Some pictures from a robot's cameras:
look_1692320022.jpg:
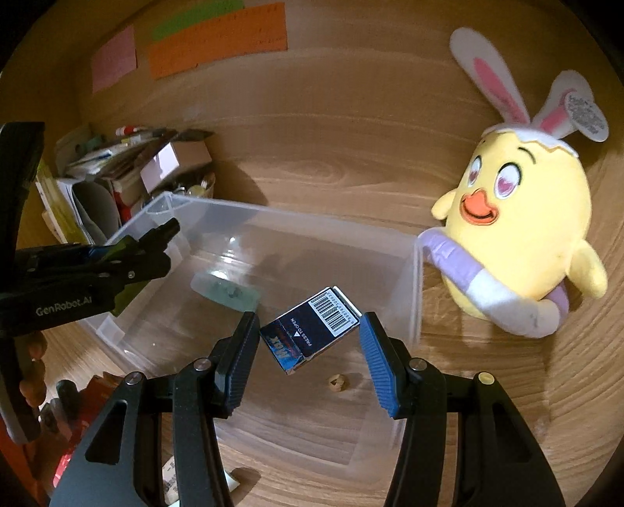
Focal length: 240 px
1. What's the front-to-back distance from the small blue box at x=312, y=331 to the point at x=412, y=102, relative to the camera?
2.9in
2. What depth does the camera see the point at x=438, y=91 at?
6.9in
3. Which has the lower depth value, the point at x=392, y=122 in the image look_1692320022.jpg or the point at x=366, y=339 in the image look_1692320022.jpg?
the point at x=366, y=339 in the image look_1692320022.jpg
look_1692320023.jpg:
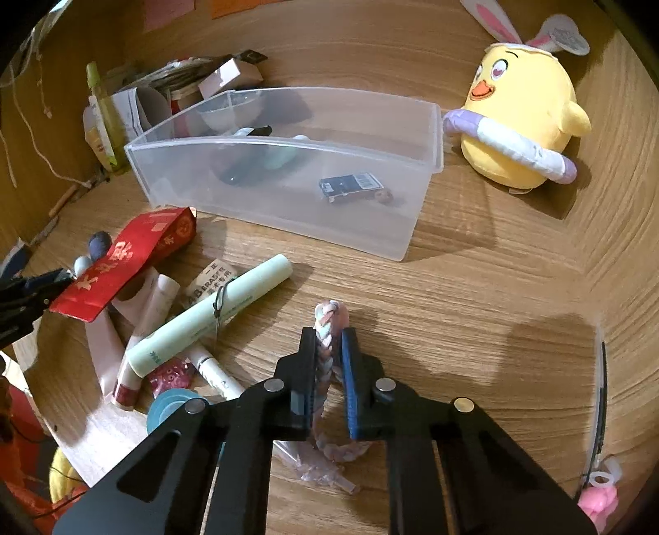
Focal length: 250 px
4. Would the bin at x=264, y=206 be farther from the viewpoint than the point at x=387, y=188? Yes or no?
yes
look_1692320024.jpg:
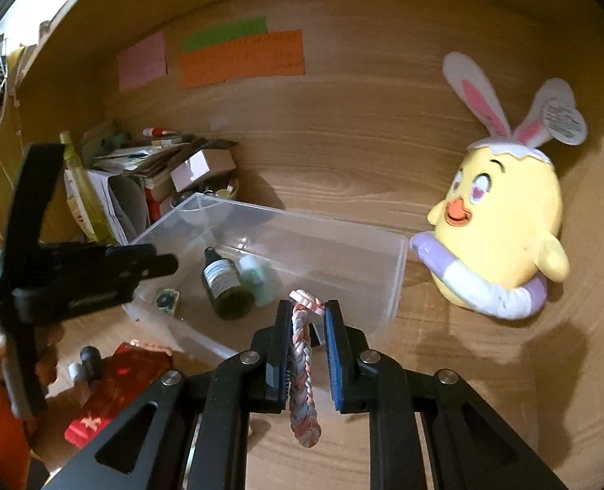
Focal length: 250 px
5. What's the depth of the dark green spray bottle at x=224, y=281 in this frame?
8.8in
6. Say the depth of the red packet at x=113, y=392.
5.5in
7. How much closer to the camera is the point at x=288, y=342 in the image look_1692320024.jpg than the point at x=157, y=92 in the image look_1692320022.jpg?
5.7in
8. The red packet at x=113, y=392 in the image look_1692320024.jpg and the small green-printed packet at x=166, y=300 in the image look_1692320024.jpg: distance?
4.8in
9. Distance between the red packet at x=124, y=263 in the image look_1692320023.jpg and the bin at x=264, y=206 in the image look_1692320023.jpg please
4.1in
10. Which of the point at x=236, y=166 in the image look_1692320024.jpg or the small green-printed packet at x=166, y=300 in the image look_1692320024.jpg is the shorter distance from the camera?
the small green-printed packet at x=166, y=300 in the image look_1692320024.jpg
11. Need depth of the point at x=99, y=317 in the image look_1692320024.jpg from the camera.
9.4in
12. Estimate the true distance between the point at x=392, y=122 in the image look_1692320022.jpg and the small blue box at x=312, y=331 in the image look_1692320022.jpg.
8.8in
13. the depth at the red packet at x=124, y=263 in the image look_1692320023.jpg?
4.8in
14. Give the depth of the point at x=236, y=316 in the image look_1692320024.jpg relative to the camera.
9.3in
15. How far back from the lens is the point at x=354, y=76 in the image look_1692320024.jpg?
9.8in
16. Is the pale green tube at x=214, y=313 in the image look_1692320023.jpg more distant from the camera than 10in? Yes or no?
no
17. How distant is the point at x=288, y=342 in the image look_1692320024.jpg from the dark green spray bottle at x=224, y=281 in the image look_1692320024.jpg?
5.9in
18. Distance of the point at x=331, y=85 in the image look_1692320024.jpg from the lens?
10.5in
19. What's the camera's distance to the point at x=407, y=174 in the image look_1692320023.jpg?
4.3in
